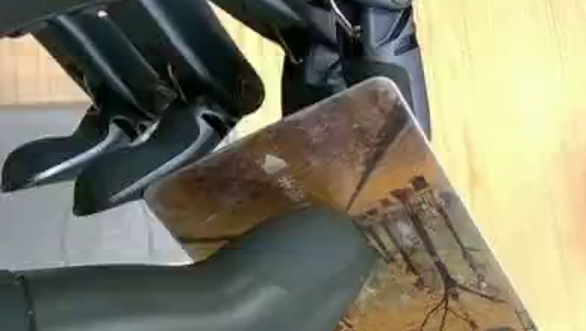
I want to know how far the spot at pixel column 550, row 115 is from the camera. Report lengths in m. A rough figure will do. 0.37 meters
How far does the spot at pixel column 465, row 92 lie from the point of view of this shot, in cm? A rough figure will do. 33 centimeters
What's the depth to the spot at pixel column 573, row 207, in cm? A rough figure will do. 36 centimeters
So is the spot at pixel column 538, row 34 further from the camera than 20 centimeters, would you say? yes
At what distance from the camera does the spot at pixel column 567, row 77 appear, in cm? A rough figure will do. 38 centimeters
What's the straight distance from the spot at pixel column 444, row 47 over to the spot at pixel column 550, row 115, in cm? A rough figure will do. 9 centimeters
